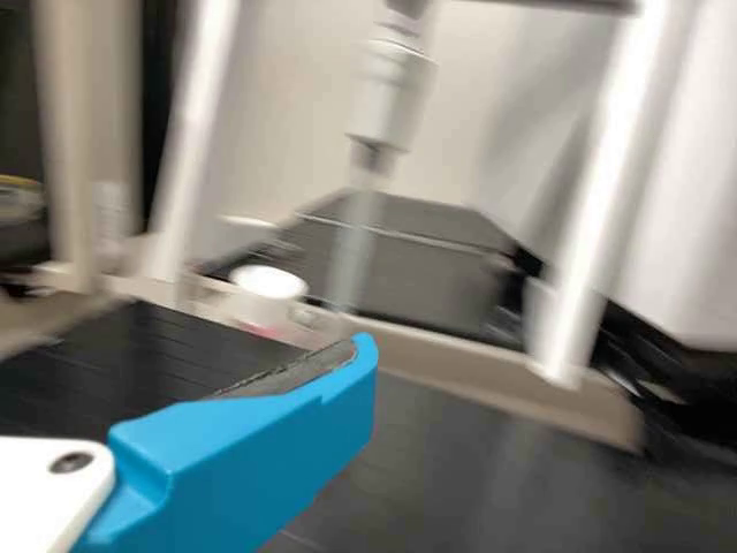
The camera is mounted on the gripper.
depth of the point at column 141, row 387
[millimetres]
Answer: The camera is 257 mm from the point at column 141, row 387.
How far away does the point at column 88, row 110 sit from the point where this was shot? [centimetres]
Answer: It's 31.1 cm away.
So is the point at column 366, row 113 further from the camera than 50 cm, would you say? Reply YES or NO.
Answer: NO
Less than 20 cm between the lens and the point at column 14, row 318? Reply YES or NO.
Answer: NO
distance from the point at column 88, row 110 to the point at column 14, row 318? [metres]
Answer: Straight line: 0.163 m.
